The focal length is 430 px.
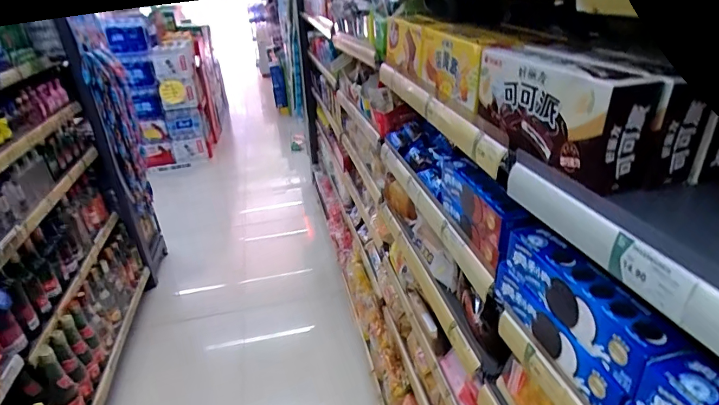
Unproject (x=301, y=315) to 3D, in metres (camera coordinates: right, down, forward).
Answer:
(-0.285, 0.555, 2.139)

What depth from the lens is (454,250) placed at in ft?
2.437

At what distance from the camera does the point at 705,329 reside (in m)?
0.299

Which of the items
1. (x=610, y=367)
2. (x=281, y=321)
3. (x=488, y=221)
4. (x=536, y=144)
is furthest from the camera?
(x=281, y=321)

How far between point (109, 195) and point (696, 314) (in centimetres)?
188.7

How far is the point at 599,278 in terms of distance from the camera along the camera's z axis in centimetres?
44.5

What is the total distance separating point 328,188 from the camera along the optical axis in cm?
226.0

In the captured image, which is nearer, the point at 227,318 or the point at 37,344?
the point at 37,344

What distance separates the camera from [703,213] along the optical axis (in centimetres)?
45.3

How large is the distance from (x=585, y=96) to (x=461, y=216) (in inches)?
13.03

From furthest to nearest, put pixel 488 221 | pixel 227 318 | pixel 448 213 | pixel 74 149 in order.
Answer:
pixel 227 318 > pixel 74 149 > pixel 448 213 > pixel 488 221

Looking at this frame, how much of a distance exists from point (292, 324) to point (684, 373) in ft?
6.600

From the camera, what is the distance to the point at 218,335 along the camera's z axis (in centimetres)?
200.3

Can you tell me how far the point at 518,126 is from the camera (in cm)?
51.9

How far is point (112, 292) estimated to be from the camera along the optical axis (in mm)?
1621

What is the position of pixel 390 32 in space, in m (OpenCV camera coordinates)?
(0.072, -0.394, 1.006)

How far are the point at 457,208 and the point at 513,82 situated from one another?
26.2cm

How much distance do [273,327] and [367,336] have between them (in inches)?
34.50

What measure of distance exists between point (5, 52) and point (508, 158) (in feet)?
4.235

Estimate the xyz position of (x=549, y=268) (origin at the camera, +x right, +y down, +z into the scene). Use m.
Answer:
(0.211, 0.073, 0.483)

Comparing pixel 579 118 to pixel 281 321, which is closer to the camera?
pixel 579 118

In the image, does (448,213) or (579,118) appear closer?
(579,118)

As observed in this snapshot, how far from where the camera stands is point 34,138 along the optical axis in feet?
4.004
